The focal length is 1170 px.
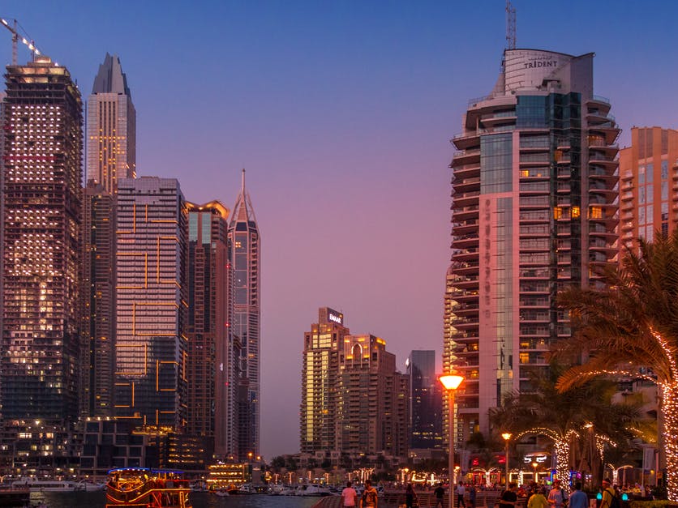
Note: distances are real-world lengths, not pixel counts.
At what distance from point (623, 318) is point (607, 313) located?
44cm

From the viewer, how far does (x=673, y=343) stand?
31829 millimetres

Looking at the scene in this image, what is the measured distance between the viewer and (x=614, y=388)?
206 ft

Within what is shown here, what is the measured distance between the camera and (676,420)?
32668 millimetres

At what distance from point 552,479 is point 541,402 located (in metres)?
9.26

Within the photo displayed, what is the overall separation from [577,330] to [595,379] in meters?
26.8

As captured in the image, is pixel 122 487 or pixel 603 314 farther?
pixel 122 487

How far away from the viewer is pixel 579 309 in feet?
109

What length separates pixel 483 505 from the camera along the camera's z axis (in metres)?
66.5

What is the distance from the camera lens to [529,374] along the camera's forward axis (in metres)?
68.5

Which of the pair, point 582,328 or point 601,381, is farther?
point 601,381

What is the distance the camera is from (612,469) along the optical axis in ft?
248

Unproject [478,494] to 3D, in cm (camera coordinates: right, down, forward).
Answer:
(937, 1624, 7931)

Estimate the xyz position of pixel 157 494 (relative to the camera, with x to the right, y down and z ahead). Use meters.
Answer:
(-8.33, 11.08, 53.65)

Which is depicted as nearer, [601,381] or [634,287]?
[634,287]

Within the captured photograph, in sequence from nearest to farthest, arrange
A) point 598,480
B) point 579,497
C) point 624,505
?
point 579,497
point 624,505
point 598,480

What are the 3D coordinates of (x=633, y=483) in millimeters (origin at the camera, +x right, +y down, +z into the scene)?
(18358, 14301, 73580)

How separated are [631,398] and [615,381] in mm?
7836

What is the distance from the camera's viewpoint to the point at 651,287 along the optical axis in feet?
105

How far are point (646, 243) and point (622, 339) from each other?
10.7 feet

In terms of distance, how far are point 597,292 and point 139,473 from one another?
38362mm

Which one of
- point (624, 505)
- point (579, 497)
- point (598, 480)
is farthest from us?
point (598, 480)

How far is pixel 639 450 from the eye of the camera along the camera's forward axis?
75.5 m
